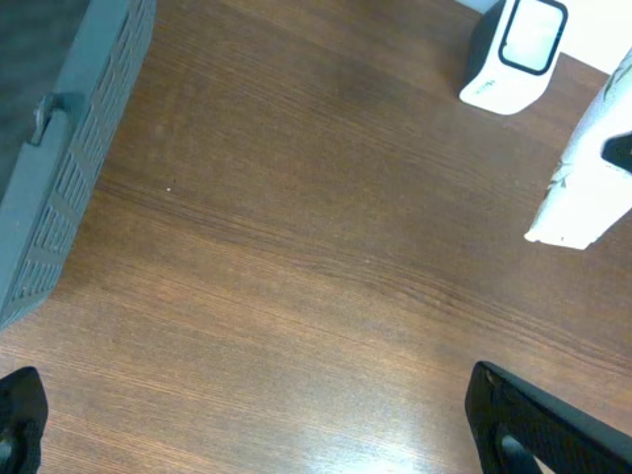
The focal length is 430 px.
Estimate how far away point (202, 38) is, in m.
0.510
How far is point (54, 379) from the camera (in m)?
0.431
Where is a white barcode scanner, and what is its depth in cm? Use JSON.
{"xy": [516, 37], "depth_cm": 51.2}
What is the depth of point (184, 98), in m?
0.496
